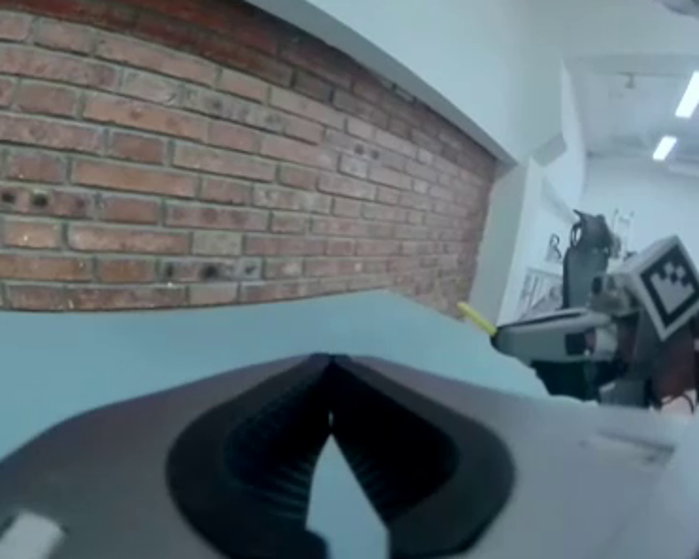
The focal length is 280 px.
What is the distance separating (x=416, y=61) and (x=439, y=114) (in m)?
0.362

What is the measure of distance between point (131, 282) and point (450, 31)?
42.66 inches

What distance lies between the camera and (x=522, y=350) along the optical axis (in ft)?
0.781

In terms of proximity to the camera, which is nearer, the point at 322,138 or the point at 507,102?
the point at 322,138

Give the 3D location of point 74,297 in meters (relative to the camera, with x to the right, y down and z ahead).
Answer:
(-0.491, 0.056, 0.394)

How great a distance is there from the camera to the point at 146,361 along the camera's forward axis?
0.380 m

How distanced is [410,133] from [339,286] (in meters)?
0.560

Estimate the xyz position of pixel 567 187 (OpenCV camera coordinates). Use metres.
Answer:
(2.883, -1.069, 3.174)

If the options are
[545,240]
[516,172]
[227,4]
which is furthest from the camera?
[545,240]

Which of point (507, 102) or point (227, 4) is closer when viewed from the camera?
point (227, 4)

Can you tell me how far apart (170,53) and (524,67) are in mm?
1681

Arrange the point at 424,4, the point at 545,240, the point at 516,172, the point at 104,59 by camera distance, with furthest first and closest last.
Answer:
1. the point at 545,240
2. the point at 516,172
3. the point at 424,4
4. the point at 104,59

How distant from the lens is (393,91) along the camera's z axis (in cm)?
75.9

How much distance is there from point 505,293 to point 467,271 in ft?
0.868

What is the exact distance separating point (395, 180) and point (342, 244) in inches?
11.33

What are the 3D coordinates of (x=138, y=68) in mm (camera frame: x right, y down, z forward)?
(-363, -350, 330)

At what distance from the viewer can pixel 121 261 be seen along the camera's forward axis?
436 mm

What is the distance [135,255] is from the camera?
0.451 m

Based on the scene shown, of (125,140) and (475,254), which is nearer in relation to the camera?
(125,140)

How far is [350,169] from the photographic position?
74.0 centimetres

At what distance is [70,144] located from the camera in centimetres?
30.7

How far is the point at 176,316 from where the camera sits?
522 mm

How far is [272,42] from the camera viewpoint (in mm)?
468
